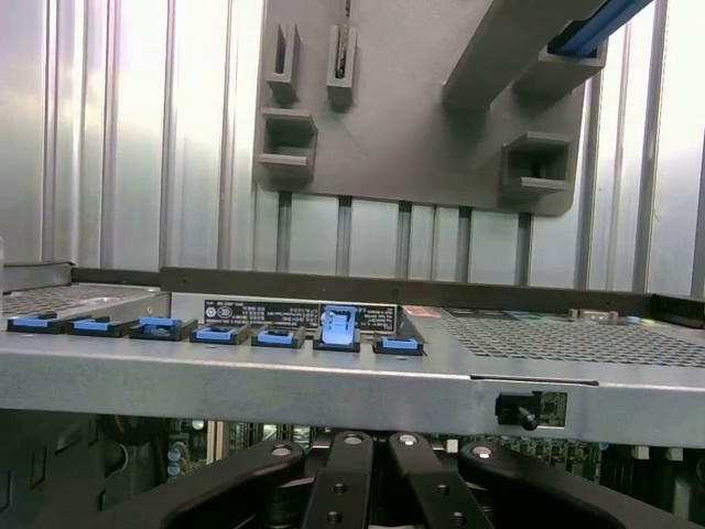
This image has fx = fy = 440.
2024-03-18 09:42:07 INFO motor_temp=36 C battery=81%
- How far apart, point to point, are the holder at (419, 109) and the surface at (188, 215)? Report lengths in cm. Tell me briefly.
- My estimate is 16.5 cm.
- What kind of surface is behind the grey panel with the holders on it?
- Ridged, shiny metal wall
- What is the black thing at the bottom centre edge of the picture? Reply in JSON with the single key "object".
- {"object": "robot gripper"}
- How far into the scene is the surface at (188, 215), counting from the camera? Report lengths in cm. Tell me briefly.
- 28.5 cm.
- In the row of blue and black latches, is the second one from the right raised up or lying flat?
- Raised up
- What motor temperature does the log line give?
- 36 C
